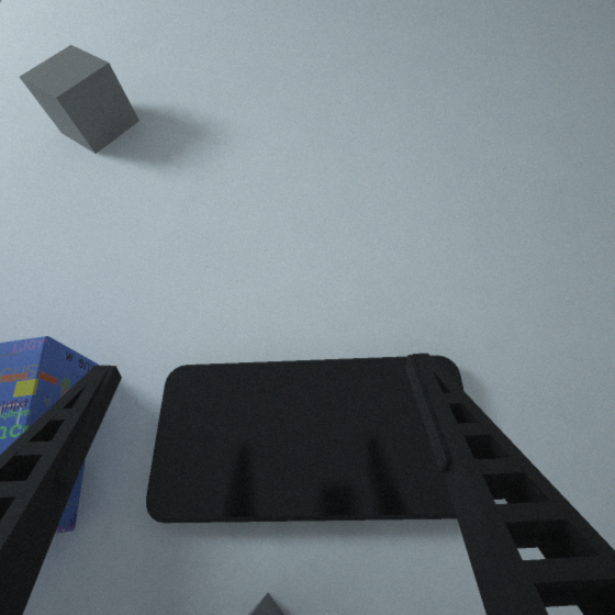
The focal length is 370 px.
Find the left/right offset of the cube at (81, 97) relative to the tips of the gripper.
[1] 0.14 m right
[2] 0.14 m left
[2]
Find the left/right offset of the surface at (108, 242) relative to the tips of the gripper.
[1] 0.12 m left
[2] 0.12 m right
[1]
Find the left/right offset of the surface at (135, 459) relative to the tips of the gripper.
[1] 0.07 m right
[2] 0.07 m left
[2]
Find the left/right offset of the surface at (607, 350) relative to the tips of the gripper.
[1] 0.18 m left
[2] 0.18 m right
[2]
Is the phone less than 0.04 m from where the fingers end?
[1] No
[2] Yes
[1]
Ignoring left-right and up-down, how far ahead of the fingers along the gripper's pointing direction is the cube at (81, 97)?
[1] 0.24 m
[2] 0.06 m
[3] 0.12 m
[1]
